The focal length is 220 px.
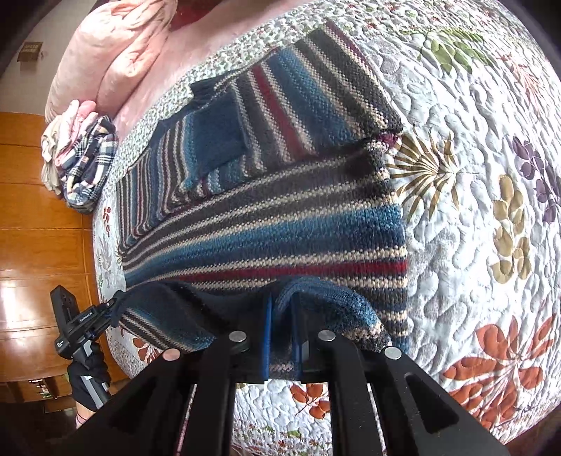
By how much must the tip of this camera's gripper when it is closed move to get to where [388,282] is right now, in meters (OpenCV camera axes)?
(0.081, -0.003, 0.021)

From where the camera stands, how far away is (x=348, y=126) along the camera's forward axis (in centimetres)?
15.1

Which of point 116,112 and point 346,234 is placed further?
point 116,112

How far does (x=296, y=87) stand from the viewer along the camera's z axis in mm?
175

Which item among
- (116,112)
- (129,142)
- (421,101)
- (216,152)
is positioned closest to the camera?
(421,101)

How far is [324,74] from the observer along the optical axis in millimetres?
159

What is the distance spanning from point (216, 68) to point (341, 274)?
37.8cm

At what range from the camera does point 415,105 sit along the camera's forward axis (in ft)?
0.455

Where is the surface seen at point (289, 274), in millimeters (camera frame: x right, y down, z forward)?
(7, 32, 194)

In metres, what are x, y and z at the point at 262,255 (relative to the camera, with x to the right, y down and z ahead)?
(-0.018, 0.016, 0.209)

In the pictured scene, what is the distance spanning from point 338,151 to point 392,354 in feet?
0.510

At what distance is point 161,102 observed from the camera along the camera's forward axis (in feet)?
1.151

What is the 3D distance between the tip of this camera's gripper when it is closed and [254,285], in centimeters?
8.8

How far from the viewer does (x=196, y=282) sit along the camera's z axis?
25.6cm

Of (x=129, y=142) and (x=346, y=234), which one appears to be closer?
(x=346, y=234)

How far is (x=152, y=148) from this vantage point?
1.023ft

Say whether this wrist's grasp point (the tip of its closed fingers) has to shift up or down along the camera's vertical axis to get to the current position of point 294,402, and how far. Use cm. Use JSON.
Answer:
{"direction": "down", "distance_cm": 15.7}

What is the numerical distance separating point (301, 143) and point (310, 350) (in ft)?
0.543

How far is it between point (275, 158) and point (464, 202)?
0.570 ft

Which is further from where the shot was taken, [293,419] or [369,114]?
[293,419]

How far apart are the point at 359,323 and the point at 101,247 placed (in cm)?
76.2

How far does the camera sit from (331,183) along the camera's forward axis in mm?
175

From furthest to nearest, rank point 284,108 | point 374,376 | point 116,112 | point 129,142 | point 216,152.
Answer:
point 116,112
point 129,142
point 216,152
point 284,108
point 374,376

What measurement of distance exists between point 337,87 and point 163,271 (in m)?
0.330

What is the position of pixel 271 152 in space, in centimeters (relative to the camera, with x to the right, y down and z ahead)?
(-0.9, -8.3, 19.6)

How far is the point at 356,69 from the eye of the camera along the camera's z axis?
14.1 cm

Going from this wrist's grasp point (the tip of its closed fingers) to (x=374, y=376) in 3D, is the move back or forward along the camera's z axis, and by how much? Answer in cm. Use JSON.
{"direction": "back", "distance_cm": 7.1}
